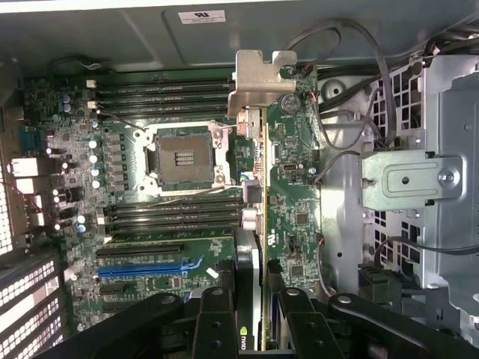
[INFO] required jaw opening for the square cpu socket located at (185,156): 6 cm.
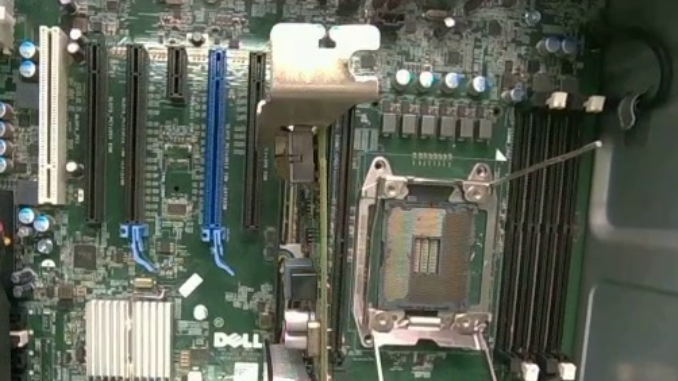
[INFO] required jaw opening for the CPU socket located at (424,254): 8 cm.
